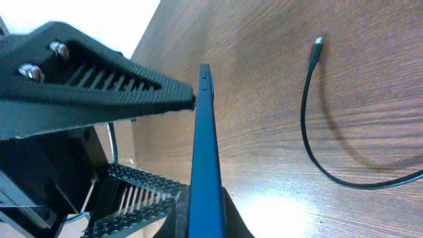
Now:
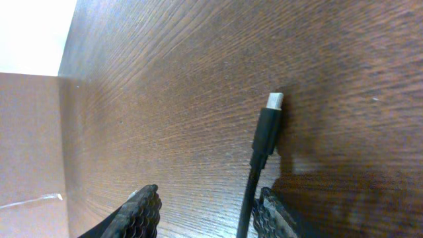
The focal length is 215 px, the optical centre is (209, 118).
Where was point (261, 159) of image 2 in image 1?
[313, 65]
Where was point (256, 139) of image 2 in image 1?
[310, 56]
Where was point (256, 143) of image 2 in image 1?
[311, 58]
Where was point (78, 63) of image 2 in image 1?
[158, 50]
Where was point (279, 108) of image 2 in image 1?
[321, 43]
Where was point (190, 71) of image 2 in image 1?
[269, 37]
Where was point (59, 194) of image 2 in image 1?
[131, 160]
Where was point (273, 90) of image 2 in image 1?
[317, 37]
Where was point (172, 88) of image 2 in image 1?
[256, 49]
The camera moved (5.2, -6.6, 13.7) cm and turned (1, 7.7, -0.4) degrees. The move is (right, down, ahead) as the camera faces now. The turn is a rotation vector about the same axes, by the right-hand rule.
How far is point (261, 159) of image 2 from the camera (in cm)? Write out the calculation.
In image 1: (313, 65)
Lens distortion: small
With the camera's turn undone = (313, 65) rotated by (-1, -7.7, 0.4) degrees = (279, 72)
Shift in y = 72 - 159 = -87 px
Pixels from centre = 72 - 118 = -46 px
Depth = (focal length * move down - pixels from centre * move ahead) / shift = (215 * (-6.6) - (-46) * 13.7) / (-87) = (-1419 - (-630.2)) / (-87) = -788.8 / (-87) = 9.1 cm
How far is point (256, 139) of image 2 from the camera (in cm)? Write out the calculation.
In image 1: (310, 56)
Lens distortion: small
With the camera's turn undone = (310, 56) rotated by (-1, -7.7, 0.4) degrees = (277, 64)
Shift in y = 64 - 139 = -75 px
Pixels from centre = 64 - 118 = -54 px
Depth = (focal length * move down - pixels from centre * move ahead) / shift = (215 * (-6.6) - (-54) * 13.7) / (-75) = (-1419 - (-739.8)) / (-75) = -679.2 / (-75) = 9.1 cm
